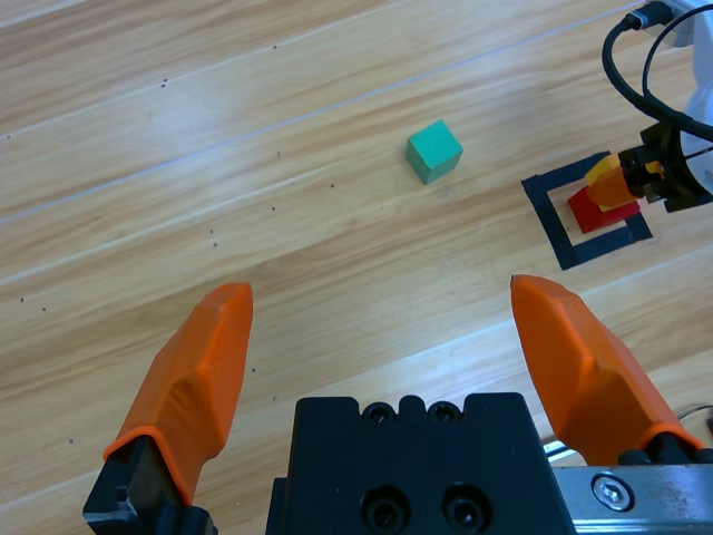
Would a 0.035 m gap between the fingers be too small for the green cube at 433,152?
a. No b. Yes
b
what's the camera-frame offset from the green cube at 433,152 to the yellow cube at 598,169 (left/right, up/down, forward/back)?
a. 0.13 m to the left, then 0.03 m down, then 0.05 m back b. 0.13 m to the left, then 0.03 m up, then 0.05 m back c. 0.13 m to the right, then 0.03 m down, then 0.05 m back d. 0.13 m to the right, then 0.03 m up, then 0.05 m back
c
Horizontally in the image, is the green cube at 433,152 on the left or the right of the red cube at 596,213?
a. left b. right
a
